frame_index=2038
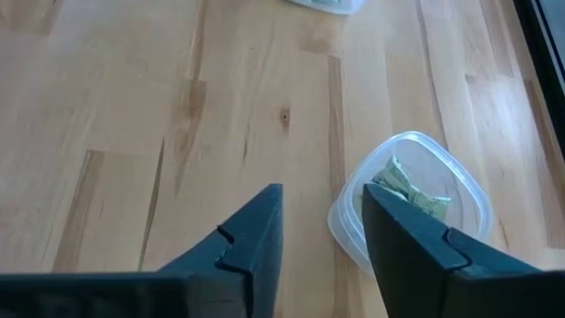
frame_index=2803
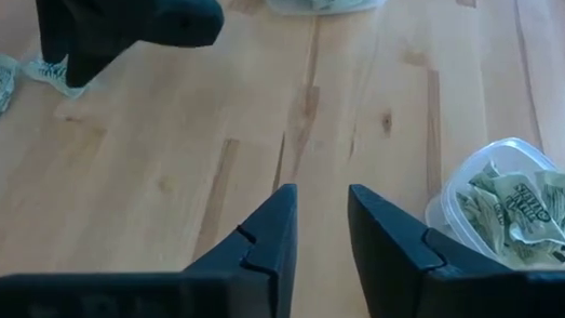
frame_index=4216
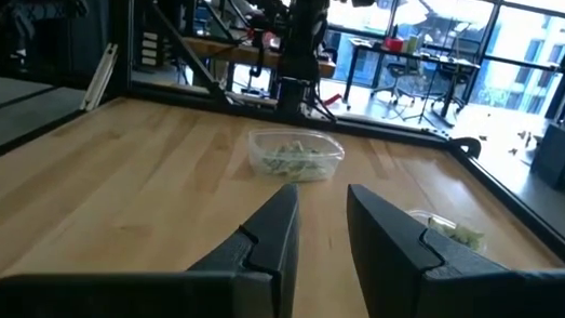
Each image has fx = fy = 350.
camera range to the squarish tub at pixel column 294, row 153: 0.522 metres
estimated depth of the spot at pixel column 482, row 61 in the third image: 4.408 metres
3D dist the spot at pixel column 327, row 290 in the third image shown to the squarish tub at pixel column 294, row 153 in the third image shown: 0.235 metres
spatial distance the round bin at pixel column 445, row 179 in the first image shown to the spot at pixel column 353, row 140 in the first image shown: 0.075 metres
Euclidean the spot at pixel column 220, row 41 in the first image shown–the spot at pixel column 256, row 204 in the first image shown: 0.216 metres
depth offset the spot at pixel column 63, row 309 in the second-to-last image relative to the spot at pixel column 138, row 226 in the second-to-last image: -0.205 metres
